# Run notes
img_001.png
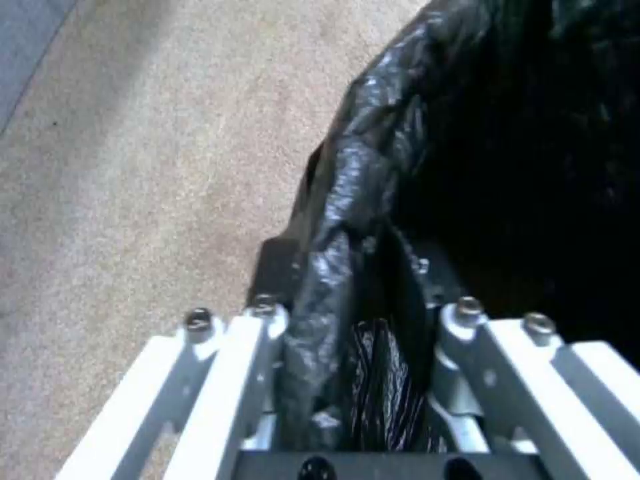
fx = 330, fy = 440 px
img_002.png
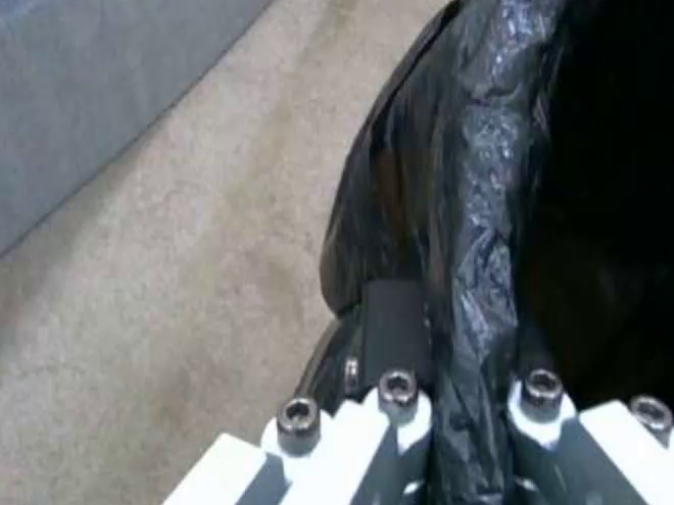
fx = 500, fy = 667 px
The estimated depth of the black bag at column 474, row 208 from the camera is 0.10 m.
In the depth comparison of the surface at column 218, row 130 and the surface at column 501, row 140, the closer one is the surface at column 501, row 140.
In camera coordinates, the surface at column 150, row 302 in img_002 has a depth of 0.54 m.
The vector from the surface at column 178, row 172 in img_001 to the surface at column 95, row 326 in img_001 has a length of 0.16 m.
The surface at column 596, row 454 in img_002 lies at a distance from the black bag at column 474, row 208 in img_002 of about 0.04 m.
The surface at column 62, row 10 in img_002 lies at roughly 0.50 m from the camera.
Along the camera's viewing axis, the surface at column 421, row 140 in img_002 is 0.13 m out.
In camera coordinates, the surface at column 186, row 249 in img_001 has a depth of 0.39 m.
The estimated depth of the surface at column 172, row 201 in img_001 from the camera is 0.41 m.
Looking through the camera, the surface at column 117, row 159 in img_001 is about 0.41 m away.
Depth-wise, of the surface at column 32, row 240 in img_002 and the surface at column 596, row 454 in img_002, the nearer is the surface at column 596, row 454 in img_002.
